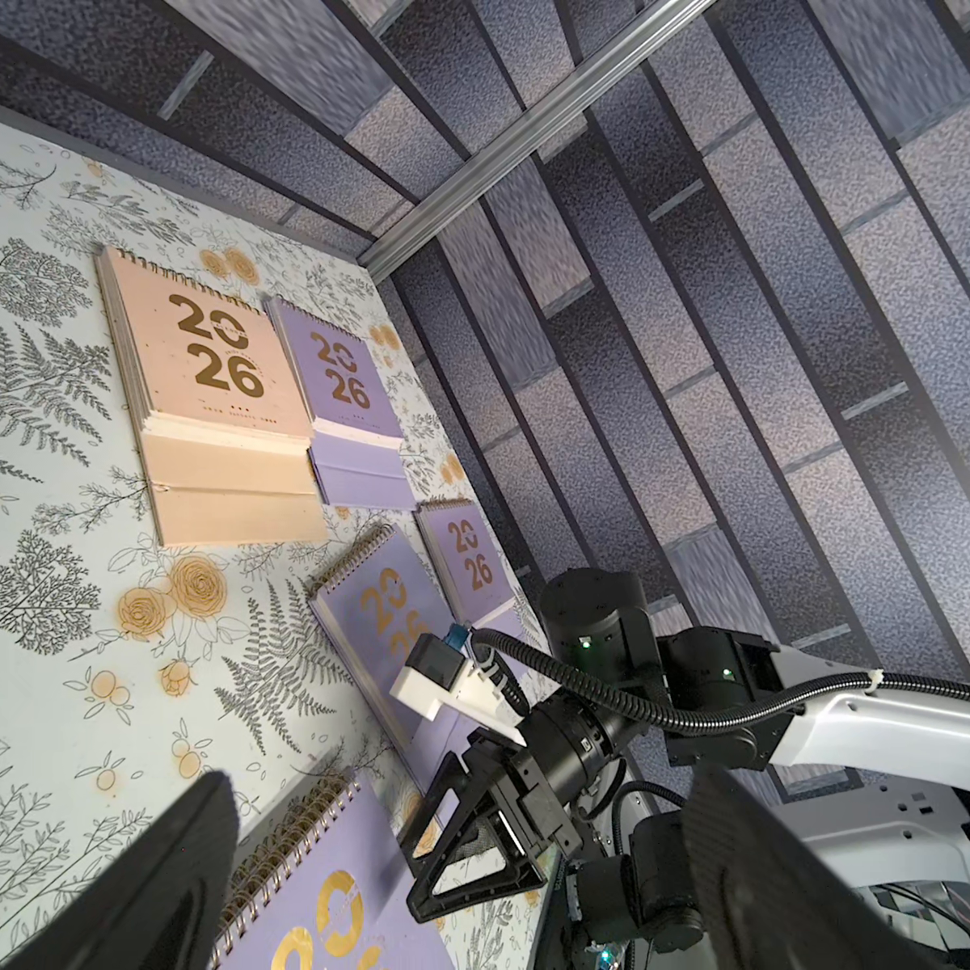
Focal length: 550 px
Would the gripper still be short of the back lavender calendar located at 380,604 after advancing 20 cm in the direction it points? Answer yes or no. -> Yes
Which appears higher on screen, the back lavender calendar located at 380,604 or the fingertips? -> In the camera image, the back lavender calendar located at 380,604 appears higher than the fingertips.
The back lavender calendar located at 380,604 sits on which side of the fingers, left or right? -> From what I can see, left.
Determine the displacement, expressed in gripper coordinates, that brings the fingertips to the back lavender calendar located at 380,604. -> It's 6.6 cm left, 21.9 cm down and 32.1 cm forward in the gripper's frame.
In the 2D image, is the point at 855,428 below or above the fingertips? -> In the 2D image, the point at 855,428 is above the fingertips.
